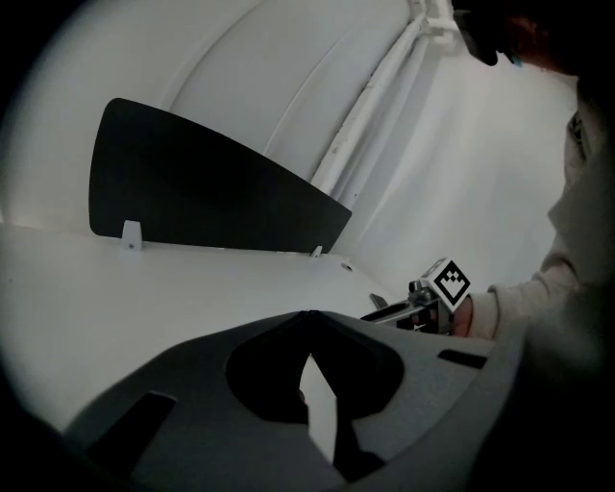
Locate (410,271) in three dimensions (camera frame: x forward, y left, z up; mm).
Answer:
(713, -576, -152)

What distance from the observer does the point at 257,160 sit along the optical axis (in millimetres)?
265

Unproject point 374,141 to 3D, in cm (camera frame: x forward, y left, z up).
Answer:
(59.0, -32.2, 50.6)

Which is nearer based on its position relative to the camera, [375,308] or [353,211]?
[375,308]

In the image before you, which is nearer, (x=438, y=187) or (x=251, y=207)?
(x=251, y=207)

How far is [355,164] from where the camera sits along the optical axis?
620 millimetres

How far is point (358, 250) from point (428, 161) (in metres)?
0.698

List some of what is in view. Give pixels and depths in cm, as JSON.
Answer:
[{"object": "black panel", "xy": [193, 186], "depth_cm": 21.5}]

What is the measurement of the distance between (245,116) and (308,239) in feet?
1.431

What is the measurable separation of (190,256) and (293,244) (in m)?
0.311

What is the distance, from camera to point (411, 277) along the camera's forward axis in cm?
70.9

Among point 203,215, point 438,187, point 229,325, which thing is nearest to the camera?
point 229,325

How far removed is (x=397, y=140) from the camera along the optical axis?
0.737m

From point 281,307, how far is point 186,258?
225mm

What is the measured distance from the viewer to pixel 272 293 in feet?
1.024

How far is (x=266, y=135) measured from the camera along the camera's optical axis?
35.3 cm

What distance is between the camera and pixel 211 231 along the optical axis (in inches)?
11.31

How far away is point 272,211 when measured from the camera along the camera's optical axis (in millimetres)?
366
